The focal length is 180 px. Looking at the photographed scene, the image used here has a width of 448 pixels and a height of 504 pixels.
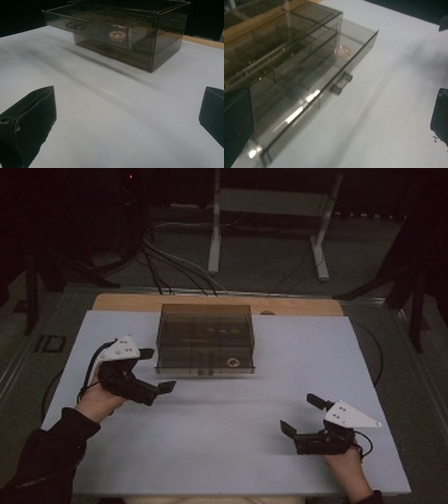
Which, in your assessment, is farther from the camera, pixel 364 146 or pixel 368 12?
pixel 368 12

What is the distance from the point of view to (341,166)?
0.23m

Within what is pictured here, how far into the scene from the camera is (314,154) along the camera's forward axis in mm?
231

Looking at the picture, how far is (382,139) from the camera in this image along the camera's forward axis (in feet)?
0.85

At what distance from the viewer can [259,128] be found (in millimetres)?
230

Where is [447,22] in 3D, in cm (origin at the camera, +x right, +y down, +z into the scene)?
(19.3, -10.6, 32.5)

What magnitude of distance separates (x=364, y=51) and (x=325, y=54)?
7.6 centimetres

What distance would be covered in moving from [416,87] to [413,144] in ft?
0.39

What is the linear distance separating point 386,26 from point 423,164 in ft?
1.19

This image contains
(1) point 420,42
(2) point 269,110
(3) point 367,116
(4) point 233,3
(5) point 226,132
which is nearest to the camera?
(5) point 226,132

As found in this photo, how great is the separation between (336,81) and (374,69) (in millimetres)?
181

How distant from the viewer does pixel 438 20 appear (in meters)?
0.55

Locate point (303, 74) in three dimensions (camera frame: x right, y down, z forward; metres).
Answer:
(-0.049, -0.014, 0.269)

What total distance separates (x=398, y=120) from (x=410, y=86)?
0.282ft

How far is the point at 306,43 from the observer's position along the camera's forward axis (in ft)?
0.79

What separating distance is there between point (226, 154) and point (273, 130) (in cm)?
19.2

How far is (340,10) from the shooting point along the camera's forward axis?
0.53m

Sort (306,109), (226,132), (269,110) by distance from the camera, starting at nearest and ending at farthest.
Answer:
(226,132) → (306,109) → (269,110)

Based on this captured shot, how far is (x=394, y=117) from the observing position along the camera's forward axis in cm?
28.8

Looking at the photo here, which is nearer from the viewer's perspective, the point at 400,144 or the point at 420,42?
the point at 400,144

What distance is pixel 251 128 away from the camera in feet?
0.27

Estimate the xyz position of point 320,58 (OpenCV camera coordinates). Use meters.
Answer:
(-0.026, -0.041, 0.293)
